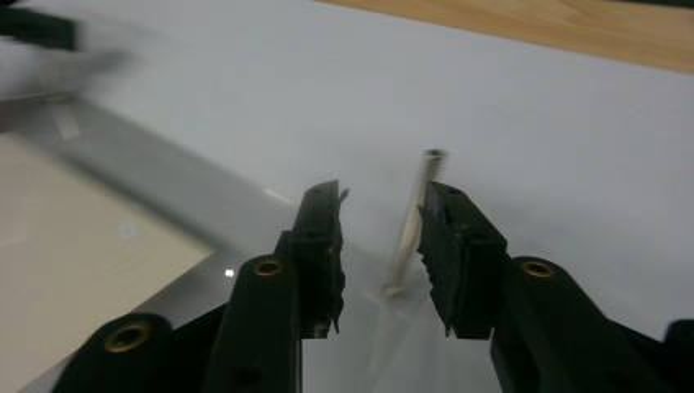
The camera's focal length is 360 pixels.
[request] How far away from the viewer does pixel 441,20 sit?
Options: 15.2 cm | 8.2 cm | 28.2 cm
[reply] 28.2 cm
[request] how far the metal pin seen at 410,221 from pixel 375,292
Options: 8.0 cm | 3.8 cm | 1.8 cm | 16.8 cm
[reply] 3.8 cm
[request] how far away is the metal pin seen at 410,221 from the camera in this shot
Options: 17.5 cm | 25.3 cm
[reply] 17.5 cm
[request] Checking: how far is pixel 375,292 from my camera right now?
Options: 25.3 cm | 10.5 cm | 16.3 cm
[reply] 16.3 cm
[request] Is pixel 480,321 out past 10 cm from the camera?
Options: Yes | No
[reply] No
